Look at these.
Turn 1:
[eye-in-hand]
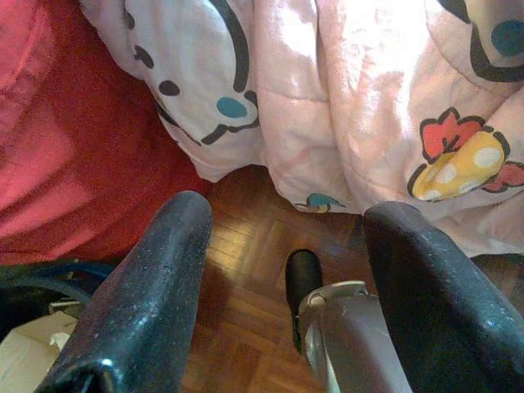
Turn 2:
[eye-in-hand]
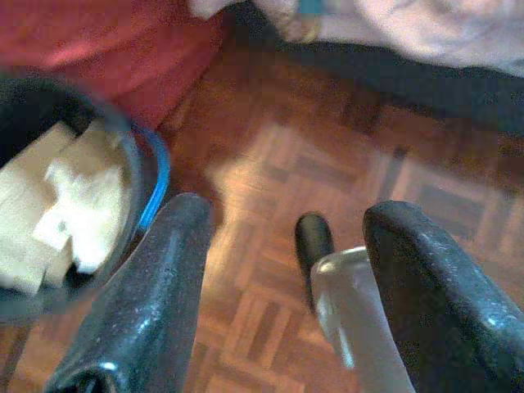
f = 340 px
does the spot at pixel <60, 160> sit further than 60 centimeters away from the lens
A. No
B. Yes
A. No

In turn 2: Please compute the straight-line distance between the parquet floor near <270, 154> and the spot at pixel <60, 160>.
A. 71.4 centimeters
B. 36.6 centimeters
B. 36.6 centimeters

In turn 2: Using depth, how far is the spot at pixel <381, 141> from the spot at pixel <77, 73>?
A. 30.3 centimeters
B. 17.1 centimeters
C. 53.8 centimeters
C. 53.8 centimeters

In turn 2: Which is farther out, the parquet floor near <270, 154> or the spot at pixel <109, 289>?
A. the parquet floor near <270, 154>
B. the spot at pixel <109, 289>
A. the parquet floor near <270, 154>

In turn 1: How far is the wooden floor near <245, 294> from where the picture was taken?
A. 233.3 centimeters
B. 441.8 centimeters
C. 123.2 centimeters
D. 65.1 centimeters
D. 65.1 centimeters

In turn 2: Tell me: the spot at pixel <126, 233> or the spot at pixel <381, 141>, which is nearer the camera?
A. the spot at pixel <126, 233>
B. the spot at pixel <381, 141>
A. the spot at pixel <126, 233>

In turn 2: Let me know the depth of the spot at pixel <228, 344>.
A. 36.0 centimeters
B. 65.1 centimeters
B. 65.1 centimeters

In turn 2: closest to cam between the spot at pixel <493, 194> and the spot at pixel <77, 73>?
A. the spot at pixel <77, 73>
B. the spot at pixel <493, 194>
A. the spot at pixel <77, 73>

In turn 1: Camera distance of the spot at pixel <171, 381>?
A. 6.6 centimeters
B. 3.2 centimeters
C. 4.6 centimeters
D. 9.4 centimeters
A. 6.6 centimeters

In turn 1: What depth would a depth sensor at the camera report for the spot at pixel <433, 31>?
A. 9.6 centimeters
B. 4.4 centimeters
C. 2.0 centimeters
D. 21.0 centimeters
D. 21.0 centimeters

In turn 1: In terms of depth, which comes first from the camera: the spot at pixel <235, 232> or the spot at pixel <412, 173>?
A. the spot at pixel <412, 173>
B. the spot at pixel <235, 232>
A. the spot at pixel <412, 173>

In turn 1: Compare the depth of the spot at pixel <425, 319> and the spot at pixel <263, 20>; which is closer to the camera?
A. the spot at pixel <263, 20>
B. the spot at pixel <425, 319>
B. the spot at pixel <425, 319>

